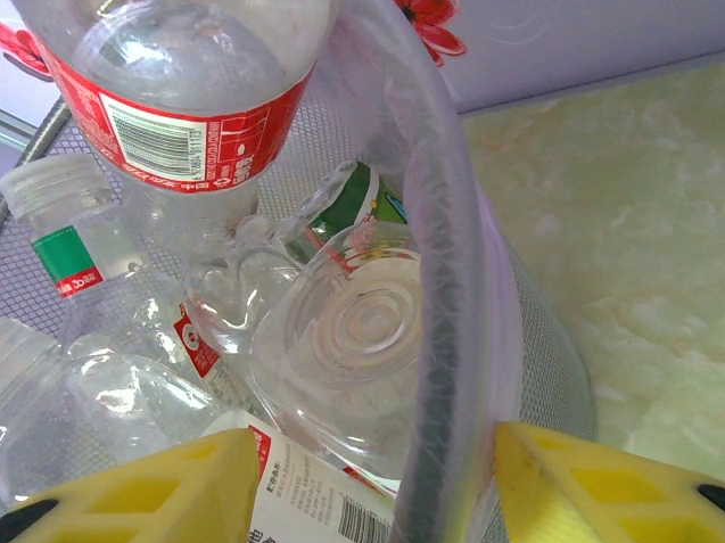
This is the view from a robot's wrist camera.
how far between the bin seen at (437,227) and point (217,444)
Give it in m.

0.060m.

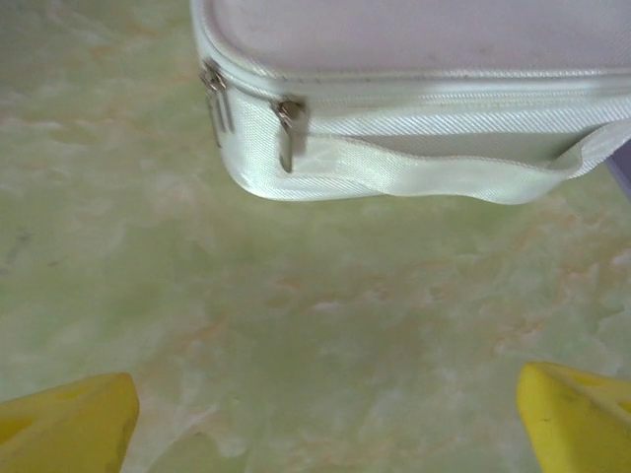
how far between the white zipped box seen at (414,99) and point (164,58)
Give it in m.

0.196m.

